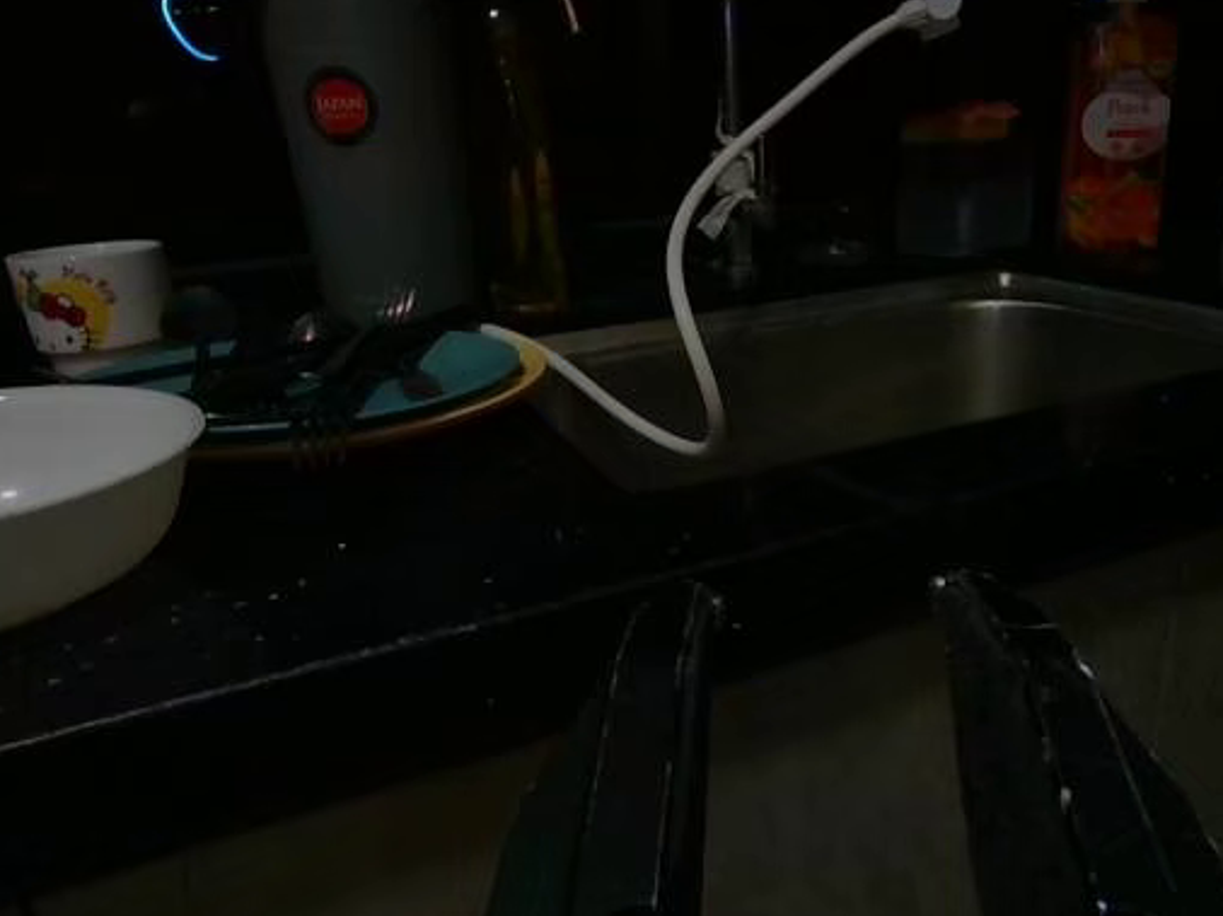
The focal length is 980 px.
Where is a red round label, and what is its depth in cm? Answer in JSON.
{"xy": [342, 105], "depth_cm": 61.8}
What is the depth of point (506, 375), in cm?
48.6
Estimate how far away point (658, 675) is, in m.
0.089
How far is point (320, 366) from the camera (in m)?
0.491
